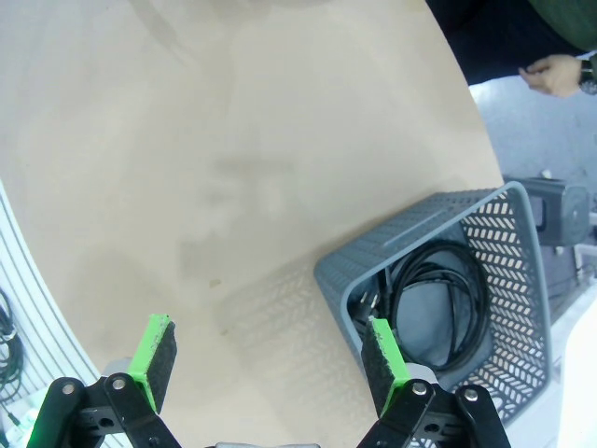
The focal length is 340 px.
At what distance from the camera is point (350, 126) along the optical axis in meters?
0.37

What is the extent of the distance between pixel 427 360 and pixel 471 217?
0.20m

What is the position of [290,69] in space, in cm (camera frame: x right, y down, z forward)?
(-0.9, -18.0, 34.8)

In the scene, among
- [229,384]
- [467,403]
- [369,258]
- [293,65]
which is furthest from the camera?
[229,384]

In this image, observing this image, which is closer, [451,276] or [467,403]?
[467,403]

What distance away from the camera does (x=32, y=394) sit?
1.054 ft

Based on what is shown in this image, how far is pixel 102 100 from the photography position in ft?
1.01

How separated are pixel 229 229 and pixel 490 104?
156.4 centimetres

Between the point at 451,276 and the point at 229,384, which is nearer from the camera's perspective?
the point at 229,384

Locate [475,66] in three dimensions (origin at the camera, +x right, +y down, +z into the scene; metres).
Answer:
(0.426, -0.398, 0.672)

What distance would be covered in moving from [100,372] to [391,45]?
0.54 meters

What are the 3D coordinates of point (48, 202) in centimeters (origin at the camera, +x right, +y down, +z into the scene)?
(-28.3, -3.4, 30.8)

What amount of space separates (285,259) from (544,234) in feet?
4.46

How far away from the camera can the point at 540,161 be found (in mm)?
1484

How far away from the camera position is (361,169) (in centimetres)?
37.8

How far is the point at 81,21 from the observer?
11.31 inches

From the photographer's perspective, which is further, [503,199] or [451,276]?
[451,276]

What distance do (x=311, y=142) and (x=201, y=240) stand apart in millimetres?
158

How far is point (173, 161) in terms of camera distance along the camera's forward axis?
13.19 inches

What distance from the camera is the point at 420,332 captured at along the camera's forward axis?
416 millimetres

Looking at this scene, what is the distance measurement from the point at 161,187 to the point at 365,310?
258 millimetres

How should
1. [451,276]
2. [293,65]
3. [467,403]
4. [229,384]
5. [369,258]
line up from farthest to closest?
[451,276] → [229,384] → [293,65] → [369,258] → [467,403]

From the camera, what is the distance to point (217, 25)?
0.33 meters
